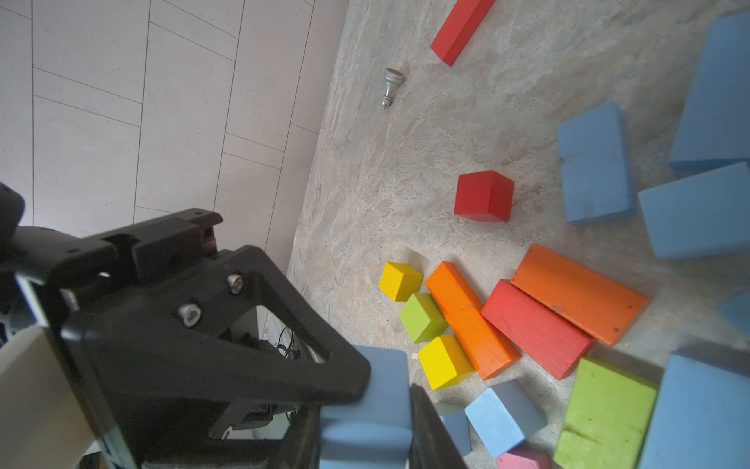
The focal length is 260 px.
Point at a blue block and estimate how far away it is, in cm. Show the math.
Location: (597, 186)
Opposite edges: (585, 112), (602, 220)
Apparent size = sqrt((602 - 585)^2 + (220 - 112)^2) = 109 px
Real size ≈ 6.2 cm
Depth = focal length * real size / apparent size = 260 * 6.2 / 109 = 14.8 cm
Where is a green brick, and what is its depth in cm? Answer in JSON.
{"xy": [613, 398], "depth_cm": 13.6}
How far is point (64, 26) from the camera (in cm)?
41.0
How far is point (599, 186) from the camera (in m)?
0.149
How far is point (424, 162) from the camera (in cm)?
29.4
